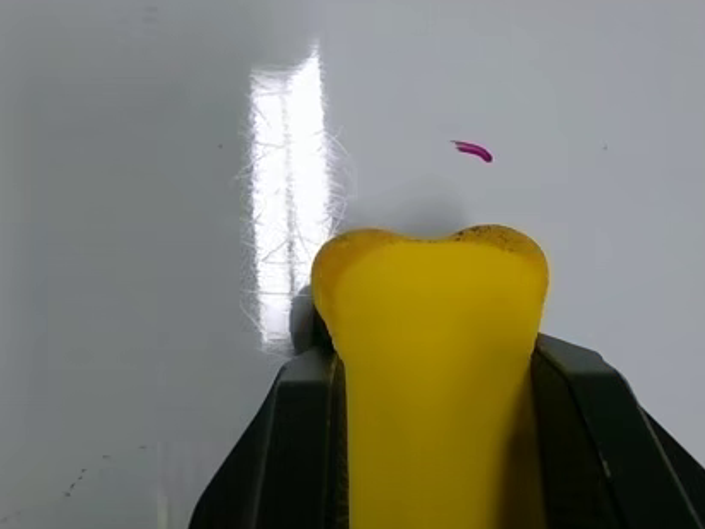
1. If you measured straight from the point at (x=151, y=305) to the yellow eraser at (x=428, y=427) with a ruler, what would you get? Give it in m. Reply in plain English.
0.046 m
2. Which of the two, the point at (x=498, y=519) or the point at (x=190, y=278), is further from the camera? Reply in plain English.
The point at (x=190, y=278) is further.
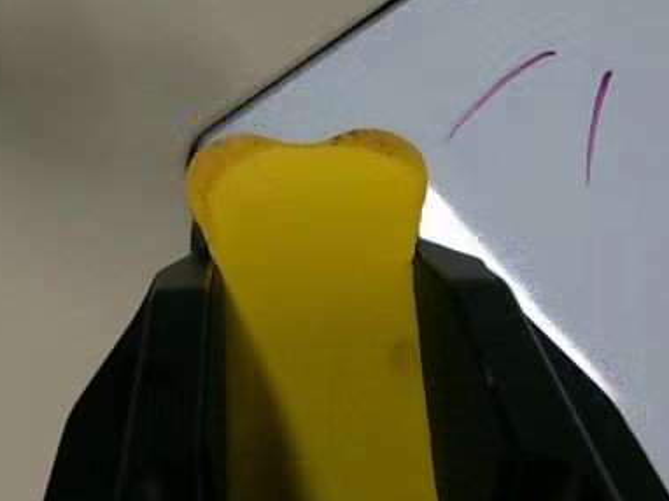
3. If you measured straight from the point at (x=599, y=112) to the eraser at (x=316, y=296) with a ruler, what would you get? Give it in m. Reply in plain English.
0.134 m
4. Which of the two, the point at (x=98, y=421) or the point at (x=254, y=358), is further from the camera? Reply in plain English.
The point at (x=254, y=358) is further.
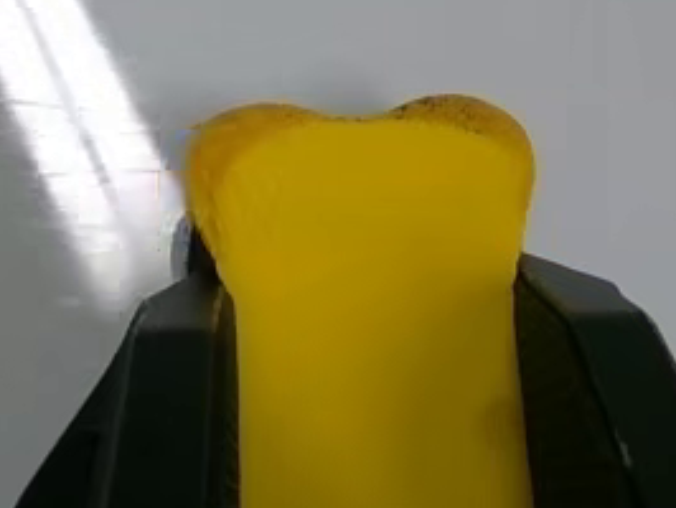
5. If you measured straight from the point at (x=575, y=425) to the eraser at (x=364, y=367) with a ruler, what would you get? Give it in m. Reply in plain English.
0.019 m
6. Which of the two, the eraser at (x=364, y=367) or the point at (x=64, y=92), is further from the camera? Reply in plain English.
The point at (x=64, y=92) is further.
